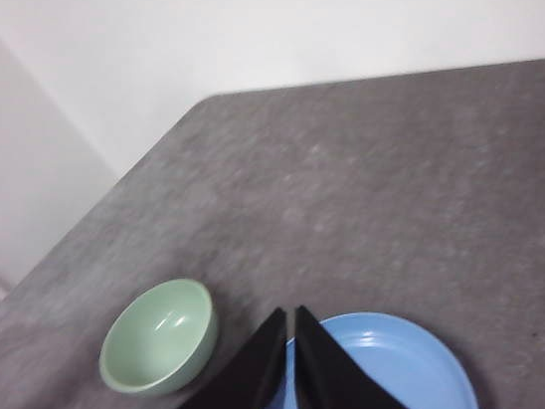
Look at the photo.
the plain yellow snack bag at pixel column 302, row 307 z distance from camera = Plain yellow snack bag not found
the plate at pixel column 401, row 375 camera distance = 394 mm
